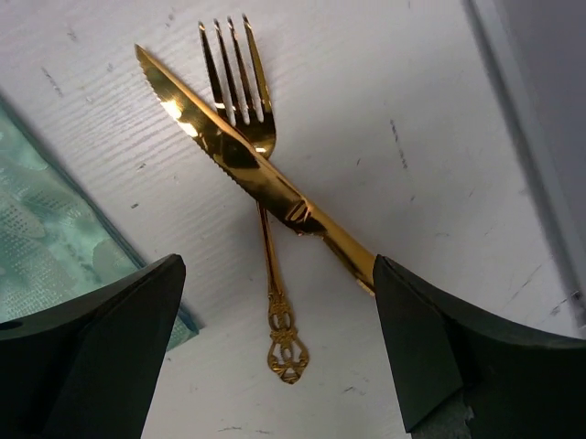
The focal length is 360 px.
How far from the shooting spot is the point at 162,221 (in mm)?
192

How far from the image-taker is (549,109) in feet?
0.61

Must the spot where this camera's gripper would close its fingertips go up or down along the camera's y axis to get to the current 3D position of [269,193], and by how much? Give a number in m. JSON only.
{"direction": "up", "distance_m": 0.033}

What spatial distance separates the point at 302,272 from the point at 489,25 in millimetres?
157

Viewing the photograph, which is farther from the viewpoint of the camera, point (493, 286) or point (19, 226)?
point (493, 286)

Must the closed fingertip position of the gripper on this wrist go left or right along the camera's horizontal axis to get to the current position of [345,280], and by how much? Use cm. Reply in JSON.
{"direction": "right", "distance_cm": 3.7}

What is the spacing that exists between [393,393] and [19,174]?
25.2 centimetres

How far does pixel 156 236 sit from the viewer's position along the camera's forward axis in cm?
19.5

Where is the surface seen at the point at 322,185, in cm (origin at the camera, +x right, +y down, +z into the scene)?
(1.6, -2.1, 19.1)

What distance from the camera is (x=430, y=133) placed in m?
0.19

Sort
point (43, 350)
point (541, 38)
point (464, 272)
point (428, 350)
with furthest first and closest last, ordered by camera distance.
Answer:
point (464, 272) → point (541, 38) → point (428, 350) → point (43, 350)

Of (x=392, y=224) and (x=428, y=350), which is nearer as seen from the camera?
(x=428, y=350)

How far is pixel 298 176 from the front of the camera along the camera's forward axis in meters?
0.19

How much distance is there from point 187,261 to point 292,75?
0.11 metres

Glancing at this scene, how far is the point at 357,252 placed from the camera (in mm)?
200

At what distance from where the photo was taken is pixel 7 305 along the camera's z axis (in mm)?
199

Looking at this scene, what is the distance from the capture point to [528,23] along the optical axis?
0.17m

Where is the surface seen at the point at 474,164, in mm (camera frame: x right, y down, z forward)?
(98, -33, 192)

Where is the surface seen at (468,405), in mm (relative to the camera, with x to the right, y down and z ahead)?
(36, 37, 72)

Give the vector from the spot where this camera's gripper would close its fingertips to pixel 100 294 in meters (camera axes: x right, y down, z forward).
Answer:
(-0.048, 0.003, -0.050)

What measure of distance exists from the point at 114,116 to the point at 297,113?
0.09 meters

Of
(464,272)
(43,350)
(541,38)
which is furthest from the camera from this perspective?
(464,272)

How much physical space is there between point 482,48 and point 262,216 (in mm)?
139

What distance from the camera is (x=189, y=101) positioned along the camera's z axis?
0.17 meters

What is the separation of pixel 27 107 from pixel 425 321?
0.650 ft

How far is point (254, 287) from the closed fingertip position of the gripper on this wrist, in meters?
0.06
